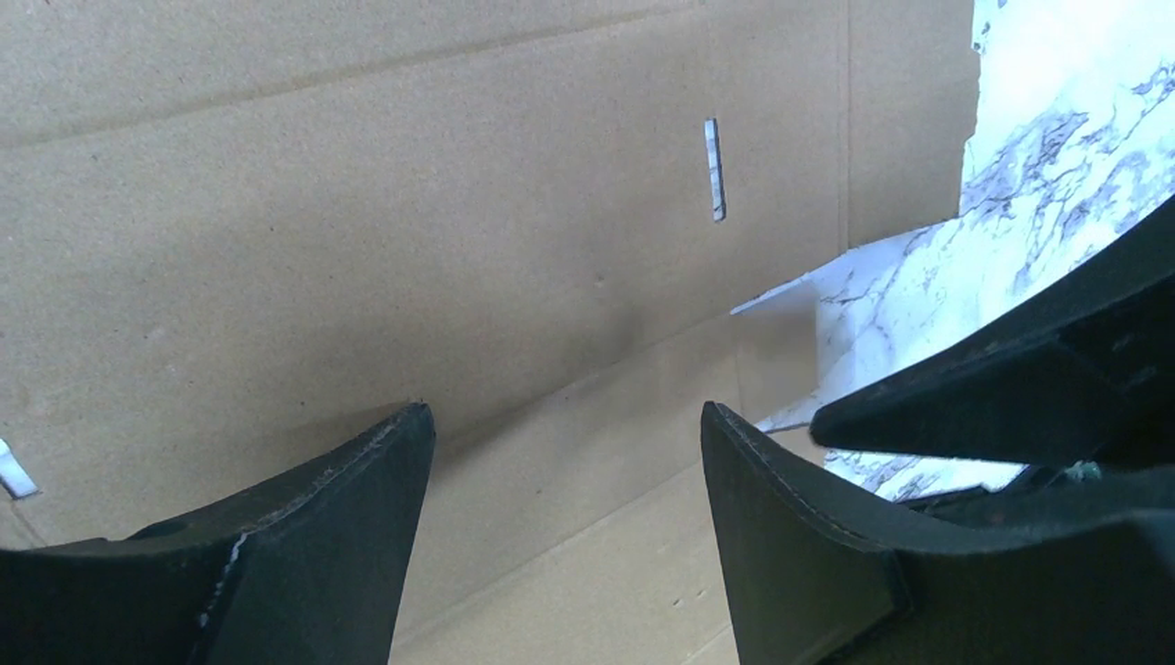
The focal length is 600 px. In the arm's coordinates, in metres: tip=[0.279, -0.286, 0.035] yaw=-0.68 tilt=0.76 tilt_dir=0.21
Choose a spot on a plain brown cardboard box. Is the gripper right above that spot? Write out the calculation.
Plain brown cardboard box: pixel (356, 204)
Spot straight below the gripper: (529, 389)
Error right in the image ~ -0.039 m
Error up in the image ~ 0.052 m
Image right, in the arm's axes = (cos(yaw), sin(yaw)) = (cos(-0.68), sin(-0.68)) = (0.778, -0.629)
Image up, in the arm's axes = (-sin(yaw), cos(yaw)) = (0.629, 0.778)
Move = error right * image right + error up * image up = -0.039 * (0.778, -0.629) + 0.052 * (0.629, 0.778) = (0.002, 0.065) m
Target = tip + move = (0.279, -0.286) + (0.002, 0.065) = (0.281, -0.221) m
Distance to move = sqrt(0.002**2 + 0.065**2) = 0.065 m
Lined up (within 0.02 m)? 0.065 >= 0.02, so no
